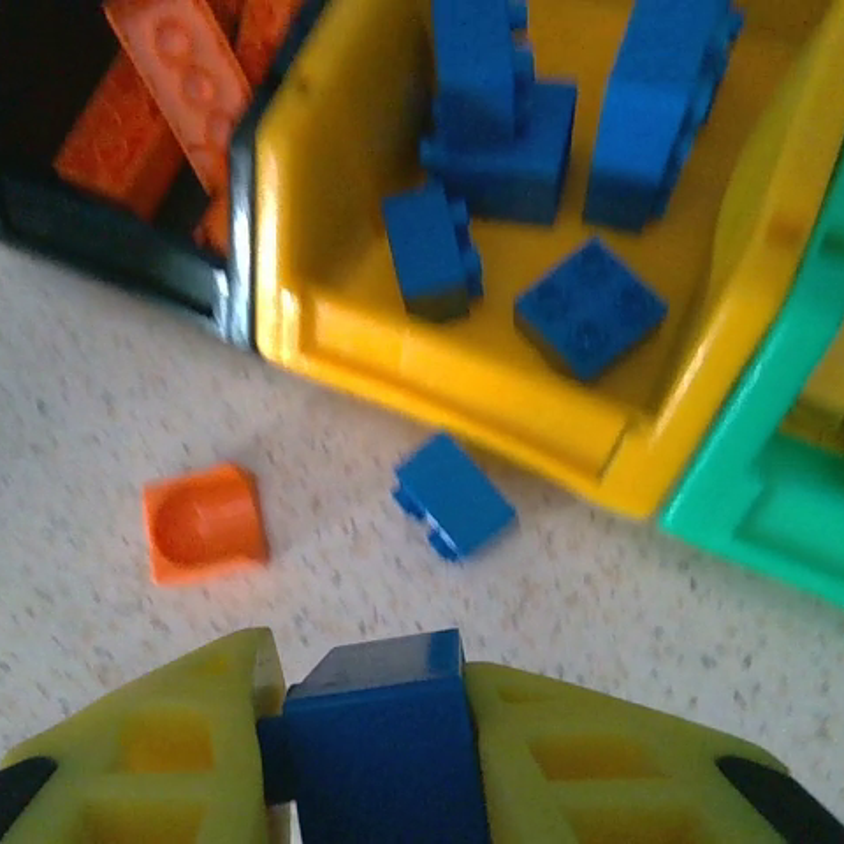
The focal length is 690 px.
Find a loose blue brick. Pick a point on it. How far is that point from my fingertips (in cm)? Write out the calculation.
Where the fingertips would meet: at (387, 684), depth ≈ 9.3 cm
Loose blue brick: at (454, 496), depth ≈ 18.5 cm
Forward = object depth − fingertip depth = 18.5 − 9.3 = 9.2 cm
Right of the fingertips ≈ 1.9 cm
Down from the fingertips ≈ -1.7 cm
Straight-line distance = √(forward² + right² + down²) = √(9.2² + 1.9² + (-1.7)²) = 9.5 cm
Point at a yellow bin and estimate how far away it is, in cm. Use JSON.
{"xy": [273, 229], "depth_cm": 17.6}
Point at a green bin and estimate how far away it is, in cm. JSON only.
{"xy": [797, 510], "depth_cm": 15.1}
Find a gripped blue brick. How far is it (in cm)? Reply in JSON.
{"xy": [384, 748], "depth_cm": 6.6}
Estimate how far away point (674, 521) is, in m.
0.165
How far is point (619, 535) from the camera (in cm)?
20.3
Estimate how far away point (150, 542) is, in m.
0.213
